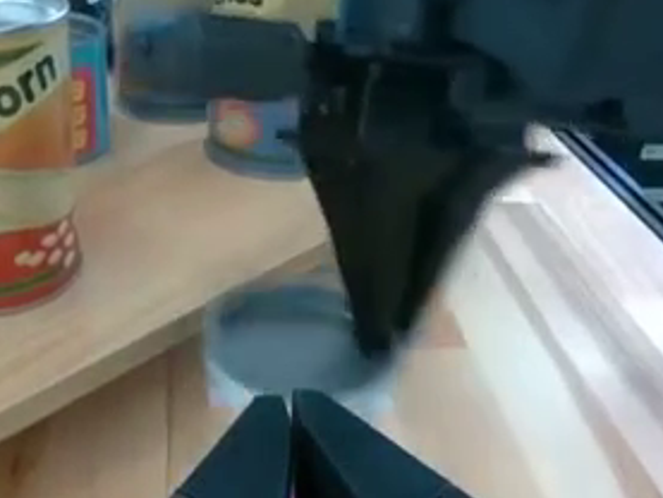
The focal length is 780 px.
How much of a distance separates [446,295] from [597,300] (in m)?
0.074

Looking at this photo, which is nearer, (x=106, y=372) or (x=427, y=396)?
(x=106, y=372)

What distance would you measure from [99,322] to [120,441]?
0.153 ft

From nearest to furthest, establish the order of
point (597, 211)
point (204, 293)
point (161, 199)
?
1. point (204, 293)
2. point (161, 199)
3. point (597, 211)

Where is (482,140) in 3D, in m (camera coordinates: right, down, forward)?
(0.043, -0.032, 0.239)

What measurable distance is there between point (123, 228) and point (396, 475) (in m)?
0.258

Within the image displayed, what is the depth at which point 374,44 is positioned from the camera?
9.02 inches

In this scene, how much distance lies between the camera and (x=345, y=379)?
271 millimetres

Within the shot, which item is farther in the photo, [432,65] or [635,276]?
[635,276]

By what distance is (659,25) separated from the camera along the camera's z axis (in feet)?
0.647

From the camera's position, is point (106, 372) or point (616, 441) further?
point (616, 441)

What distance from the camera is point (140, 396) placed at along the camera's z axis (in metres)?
0.294

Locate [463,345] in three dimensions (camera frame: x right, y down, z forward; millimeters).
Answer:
(56, 43, 352)

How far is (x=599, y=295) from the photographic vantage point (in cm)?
40.3

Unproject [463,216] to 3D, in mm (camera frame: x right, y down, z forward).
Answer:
(40, -10, 255)

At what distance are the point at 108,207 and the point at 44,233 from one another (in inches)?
2.98

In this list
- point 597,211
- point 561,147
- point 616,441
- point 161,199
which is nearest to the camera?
point 616,441

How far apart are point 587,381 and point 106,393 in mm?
200

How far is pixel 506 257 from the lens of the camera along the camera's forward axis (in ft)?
1.384

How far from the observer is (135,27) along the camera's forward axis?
0.388 m

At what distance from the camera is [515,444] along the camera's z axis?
0.304 meters

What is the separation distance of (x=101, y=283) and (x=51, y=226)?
34mm

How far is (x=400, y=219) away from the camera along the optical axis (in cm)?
24.3
